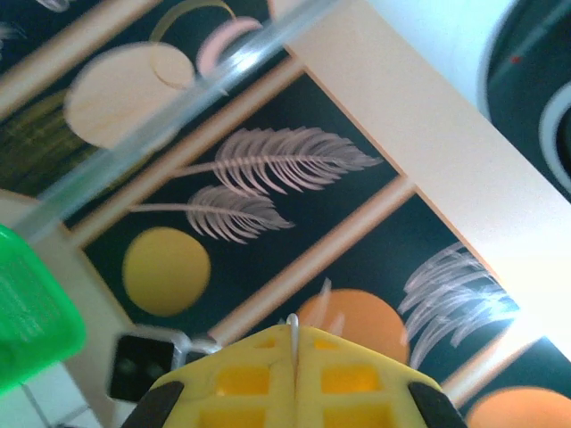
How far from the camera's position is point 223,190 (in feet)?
2.42

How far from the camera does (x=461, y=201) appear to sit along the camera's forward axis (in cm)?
69.2

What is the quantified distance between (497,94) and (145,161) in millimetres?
2189

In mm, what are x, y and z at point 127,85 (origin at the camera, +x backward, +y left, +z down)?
(-625, 279, -233)

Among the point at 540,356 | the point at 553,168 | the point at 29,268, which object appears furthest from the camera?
the point at 553,168

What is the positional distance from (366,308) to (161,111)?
577mm

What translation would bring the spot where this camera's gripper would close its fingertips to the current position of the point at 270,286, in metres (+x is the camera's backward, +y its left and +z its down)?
(-0.606, 0.027, 0.106)

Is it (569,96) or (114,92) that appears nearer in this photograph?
(114,92)

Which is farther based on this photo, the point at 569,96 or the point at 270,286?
the point at 569,96

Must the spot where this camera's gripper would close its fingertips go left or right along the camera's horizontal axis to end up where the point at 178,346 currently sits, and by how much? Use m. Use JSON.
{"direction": "left", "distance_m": 0.068}

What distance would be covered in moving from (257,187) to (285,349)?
0.66 m

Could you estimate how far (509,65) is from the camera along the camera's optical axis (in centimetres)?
211.0

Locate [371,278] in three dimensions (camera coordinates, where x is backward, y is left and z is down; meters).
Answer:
(-0.686, -0.171, 0.122)

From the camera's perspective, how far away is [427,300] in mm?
671

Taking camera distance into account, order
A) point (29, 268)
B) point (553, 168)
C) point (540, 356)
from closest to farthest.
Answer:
point (29, 268) < point (540, 356) < point (553, 168)

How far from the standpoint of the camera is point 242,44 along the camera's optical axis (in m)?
0.74

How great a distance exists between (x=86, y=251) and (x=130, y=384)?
610 millimetres

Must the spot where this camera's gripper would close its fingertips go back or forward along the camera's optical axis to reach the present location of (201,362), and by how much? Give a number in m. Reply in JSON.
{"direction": "back", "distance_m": 0.021}

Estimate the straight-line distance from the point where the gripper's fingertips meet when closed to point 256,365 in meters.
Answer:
0.02

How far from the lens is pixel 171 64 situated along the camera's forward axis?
65.5 centimetres

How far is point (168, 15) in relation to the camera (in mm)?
563

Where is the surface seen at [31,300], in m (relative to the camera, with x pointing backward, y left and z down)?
(-0.581, 0.420, 0.141)

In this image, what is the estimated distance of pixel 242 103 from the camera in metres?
0.76

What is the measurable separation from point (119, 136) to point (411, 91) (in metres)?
0.61

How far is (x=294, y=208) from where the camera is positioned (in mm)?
719

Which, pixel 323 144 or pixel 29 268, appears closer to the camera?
pixel 29 268

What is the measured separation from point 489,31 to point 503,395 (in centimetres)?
224.2
